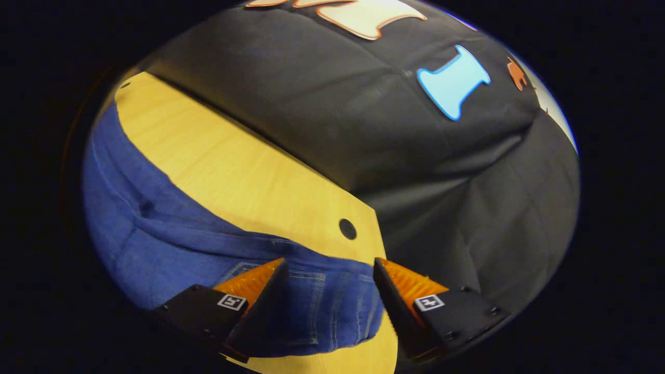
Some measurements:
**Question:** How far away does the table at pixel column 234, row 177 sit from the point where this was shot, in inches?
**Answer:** 9.0 inches

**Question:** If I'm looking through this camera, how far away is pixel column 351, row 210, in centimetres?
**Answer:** 44.8 centimetres

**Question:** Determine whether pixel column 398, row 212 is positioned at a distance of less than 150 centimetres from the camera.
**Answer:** yes

